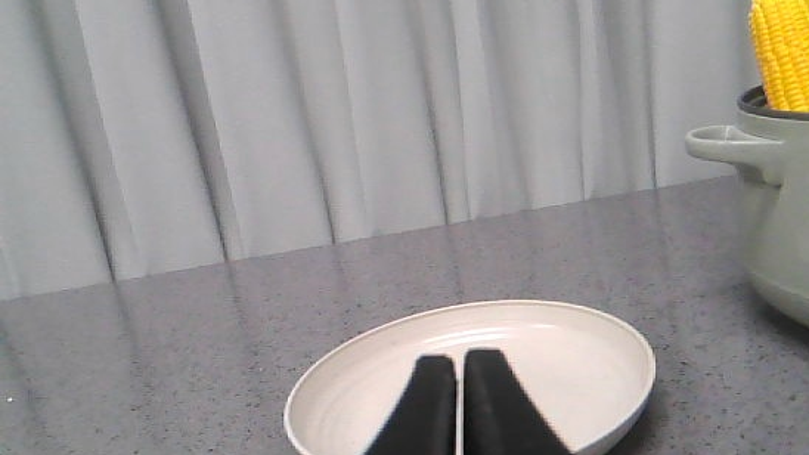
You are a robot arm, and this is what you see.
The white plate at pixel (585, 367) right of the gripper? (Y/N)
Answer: Y.
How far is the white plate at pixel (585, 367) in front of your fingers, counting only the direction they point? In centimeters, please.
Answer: Roughly 25.6 centimeters.
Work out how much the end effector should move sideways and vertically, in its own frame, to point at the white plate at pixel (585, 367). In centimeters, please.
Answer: Right: 7.8 centimeters / down: 16.1 centimeters.
